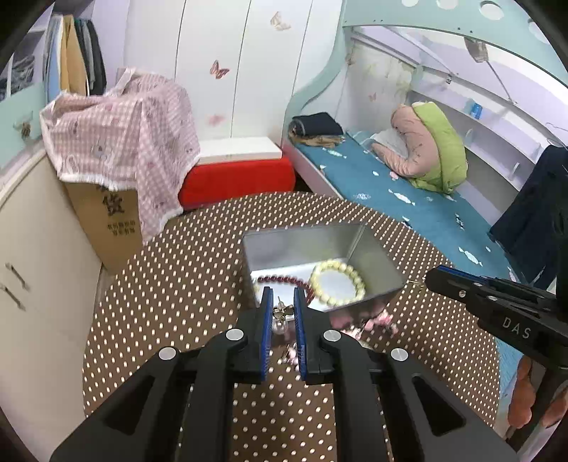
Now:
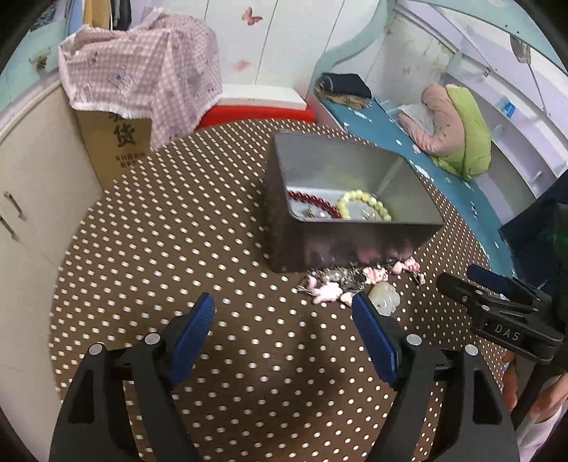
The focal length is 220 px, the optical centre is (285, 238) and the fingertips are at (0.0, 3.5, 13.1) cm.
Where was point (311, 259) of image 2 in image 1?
[290, 336]
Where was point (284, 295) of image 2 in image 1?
[271, 366]
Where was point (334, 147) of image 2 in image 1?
[299, 231]
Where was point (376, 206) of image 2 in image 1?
[346, 271]
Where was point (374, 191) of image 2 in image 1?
[344, 254]
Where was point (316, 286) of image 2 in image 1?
[297, 355]
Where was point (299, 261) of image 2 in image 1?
[280, 338]
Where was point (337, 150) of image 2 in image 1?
[302, 233]
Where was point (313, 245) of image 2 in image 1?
[290, 325]
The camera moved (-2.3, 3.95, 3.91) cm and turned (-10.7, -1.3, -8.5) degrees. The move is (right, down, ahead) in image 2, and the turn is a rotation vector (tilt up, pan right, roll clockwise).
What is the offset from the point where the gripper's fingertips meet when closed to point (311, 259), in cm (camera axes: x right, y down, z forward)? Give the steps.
In image 1: (290, 336)
Lens distortion: too large to triangulate
Estimated depth ≈ 16.1 cm
Right of the camera = (x − centre x) × depth ÷ focal length = (311 − 285) × 16.1 ÷ 220 = 1.9 cm
Down from the camera = (y − centre y) × depth ÷ focal length = (259 − 238) × 16.1 ÷ 220 = 1.5 cm
From the fingertips = (right, down, depth) − fingertips = (1.9, 1.5, 16.1) − (0.0, 3.5, 13.1) = (1.9, -2.0, 3.0) cm
Between the fingers? no
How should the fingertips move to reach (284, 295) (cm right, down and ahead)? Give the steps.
In image 1: (271, 366)
Lens distortion: too large to triangulate
Estimated depth ≈ 16.4 cm
Right of the camera ≈ -0.1 cm
Down from the camera ≈ 4.4 cm
From the fingertips = (right, down, depth) − fingertips = (-0.1, 4.4, 16.4) − (0.0, 3.5, 13.1) = (-0.1, 0.9, 3.3) cm
Between the fingers? no
